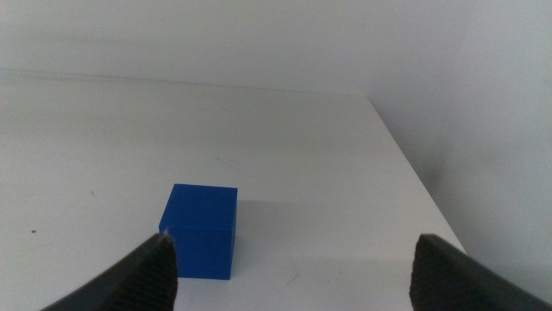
The off-center distance of the small matte blue cube from the gripper centerline is 6.0 centimetres left.
The approach-axis offset between the TCP and the small matte blue cube is 14.1 centimetres.
